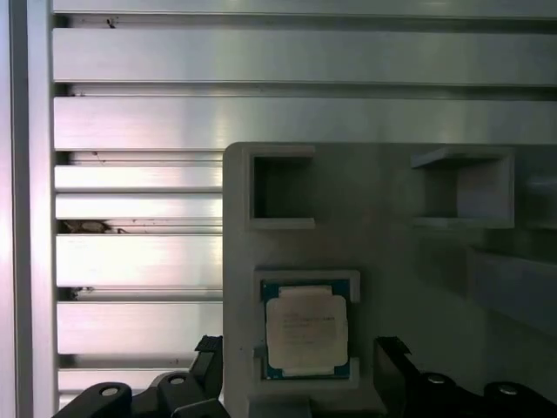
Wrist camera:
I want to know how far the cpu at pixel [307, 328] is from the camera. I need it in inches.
It's roughly 7.2 inches from the lens.
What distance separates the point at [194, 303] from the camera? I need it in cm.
Close to 20.1 centimeters.
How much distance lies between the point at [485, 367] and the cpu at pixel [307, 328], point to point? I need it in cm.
About 11.2 centimeters apart.
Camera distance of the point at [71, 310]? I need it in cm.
Maybe 20.0 centimeters.
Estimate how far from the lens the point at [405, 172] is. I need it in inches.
Roughly 7.7 inches from the viewpoint.
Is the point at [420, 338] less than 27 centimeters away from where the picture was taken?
Yes
